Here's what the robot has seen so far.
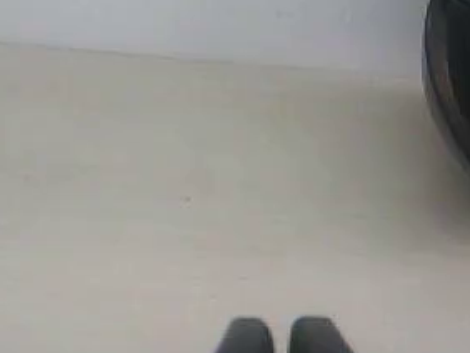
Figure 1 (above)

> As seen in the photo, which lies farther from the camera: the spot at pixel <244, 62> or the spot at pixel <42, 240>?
spot at pixel <244, 62>
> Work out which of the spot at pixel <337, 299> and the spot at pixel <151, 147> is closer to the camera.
spot at pixel <337, 299>
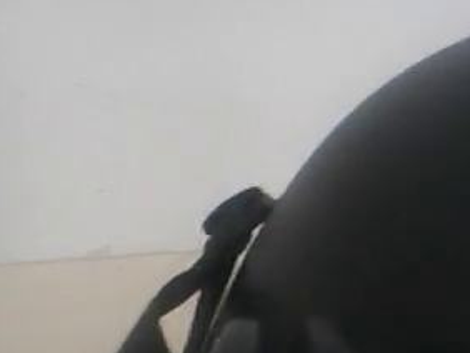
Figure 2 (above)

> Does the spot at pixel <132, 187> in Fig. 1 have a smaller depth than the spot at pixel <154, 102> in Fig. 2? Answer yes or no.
Yes
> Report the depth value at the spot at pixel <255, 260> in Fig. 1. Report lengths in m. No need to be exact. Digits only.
0.45
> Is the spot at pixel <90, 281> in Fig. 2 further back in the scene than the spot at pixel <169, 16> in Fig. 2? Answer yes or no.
Yes
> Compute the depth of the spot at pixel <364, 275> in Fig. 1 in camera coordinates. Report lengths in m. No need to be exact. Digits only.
0.45
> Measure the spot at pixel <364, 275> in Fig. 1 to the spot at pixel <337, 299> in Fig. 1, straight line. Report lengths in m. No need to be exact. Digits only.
0.03
